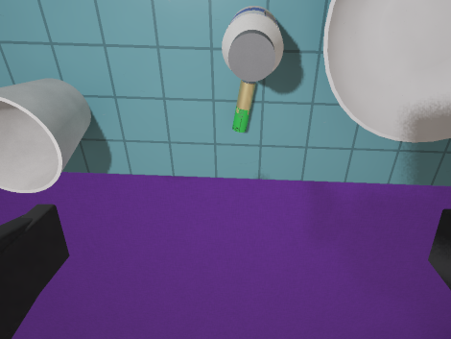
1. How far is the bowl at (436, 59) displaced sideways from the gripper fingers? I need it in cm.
Estimate: 16.4 cm to the right.
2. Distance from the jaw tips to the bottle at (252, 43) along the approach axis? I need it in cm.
About 13.4 cm along the axis.
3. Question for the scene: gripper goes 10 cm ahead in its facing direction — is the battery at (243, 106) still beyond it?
Yes.
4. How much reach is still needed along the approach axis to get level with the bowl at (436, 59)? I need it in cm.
Approx. 22.0 cm.
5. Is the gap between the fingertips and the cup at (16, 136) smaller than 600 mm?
Yes.
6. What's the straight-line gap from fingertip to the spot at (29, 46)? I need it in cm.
I estimate 30.9 cm.
